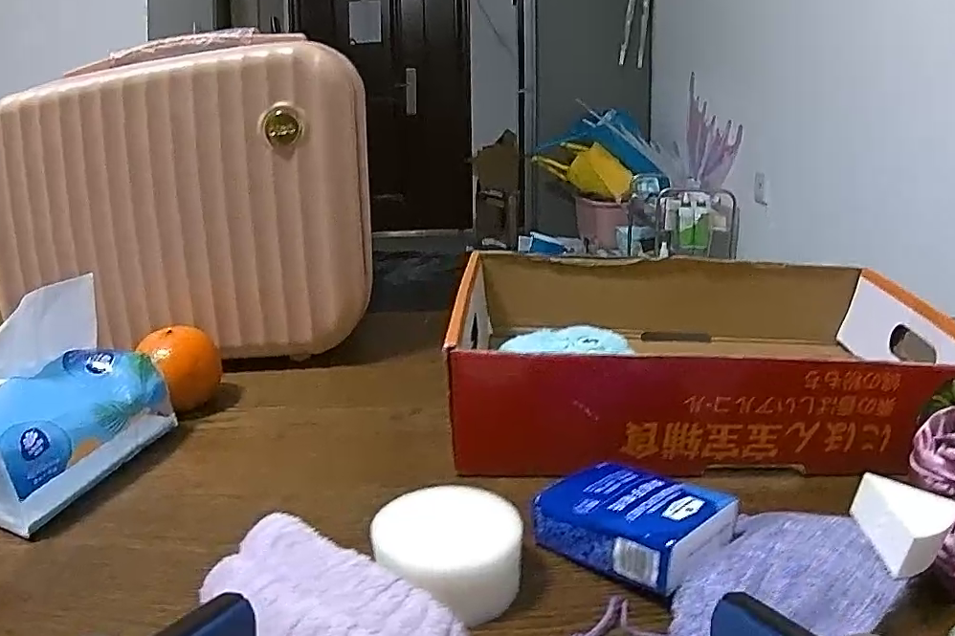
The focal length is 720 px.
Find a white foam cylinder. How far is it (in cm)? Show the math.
Position in the image: (449, 537)
Edge pixels: (397, 499), (519, 586)
Apparent size = √((519 − 397)² + (586 − 499)²) = 150 px
Actual size ≈ 6.1 cm
Distance from the camera = focal length × actual size / apparent size = 720 × 6.1 / 150 = 29.3 cm
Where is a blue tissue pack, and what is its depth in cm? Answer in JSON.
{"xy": [630, 525], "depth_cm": 27.6}
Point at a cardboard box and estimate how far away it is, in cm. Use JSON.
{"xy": [752, 365], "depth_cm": 33.3}
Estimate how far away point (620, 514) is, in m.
0.285
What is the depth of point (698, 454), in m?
0.359
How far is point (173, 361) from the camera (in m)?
0.427
